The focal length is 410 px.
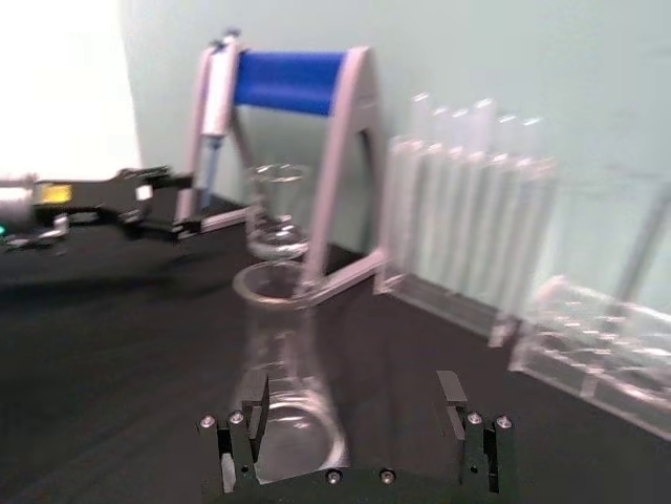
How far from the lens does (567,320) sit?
415mm

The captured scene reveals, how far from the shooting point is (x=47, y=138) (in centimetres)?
90.9

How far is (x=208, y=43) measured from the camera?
729 mm

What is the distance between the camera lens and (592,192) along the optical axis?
0.382 meters

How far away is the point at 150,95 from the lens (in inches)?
36.58

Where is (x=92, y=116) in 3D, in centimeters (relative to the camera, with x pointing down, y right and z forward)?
(-31.6, -55.8, 95.1)

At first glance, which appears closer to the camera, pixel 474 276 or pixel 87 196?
pixel 87 196

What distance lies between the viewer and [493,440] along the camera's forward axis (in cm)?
13.3

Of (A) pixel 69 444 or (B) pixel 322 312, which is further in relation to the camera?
(B) pixel 322 312

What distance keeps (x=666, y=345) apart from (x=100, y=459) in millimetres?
470

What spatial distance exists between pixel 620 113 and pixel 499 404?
0.269 m

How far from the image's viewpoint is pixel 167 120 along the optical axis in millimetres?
906

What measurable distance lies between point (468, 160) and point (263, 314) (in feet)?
0.896

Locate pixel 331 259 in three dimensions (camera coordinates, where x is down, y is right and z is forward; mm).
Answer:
(11, -1, 586)

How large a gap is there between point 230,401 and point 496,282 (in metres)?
0.317

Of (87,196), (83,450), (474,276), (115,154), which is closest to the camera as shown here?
(83,450)

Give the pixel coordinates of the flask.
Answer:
(281, 362)

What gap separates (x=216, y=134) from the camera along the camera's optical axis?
54.3cm
